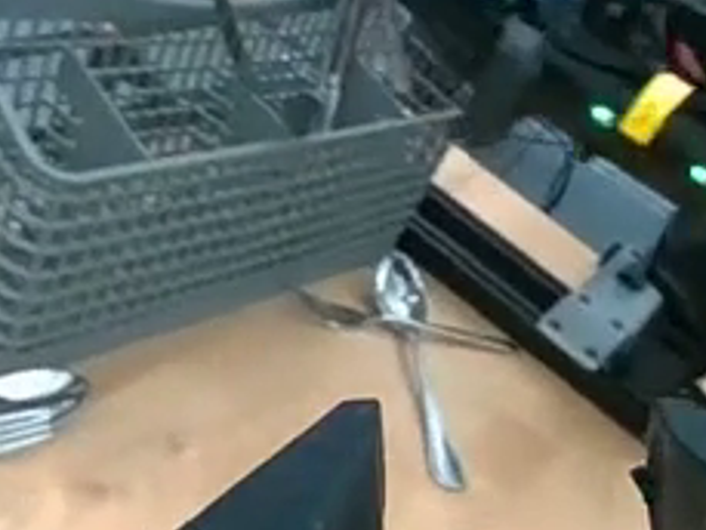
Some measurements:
what's the real distance pixel (x=571, y=383) to pixel (x=377, y=66)
(Unit: millimeters)

254

What's the distance from my viewpoint to pixel (x=232, y=229)? (Unit: millimeters)

530

Pixel (x=84, y=75) is how far from the camera? (Unit: millimeters)

490

Give me the range from the camera to pixel (x=571, y=383). (Unit: millimeters)

683

Can you tell if pixel (x=411, y=325) is more than 300 millimetres away from the camera?

Yes.

What's the depth to pixel (x=377, y=66)? (Unit: millimeters)

619

What's the distance from my viewpoint to pixel (x=470, y=186)? (Unit: millimeters)

821

Looking at this photo, what's the depth of pixel (x=220, y=405)? (Unit: millimeters)

544

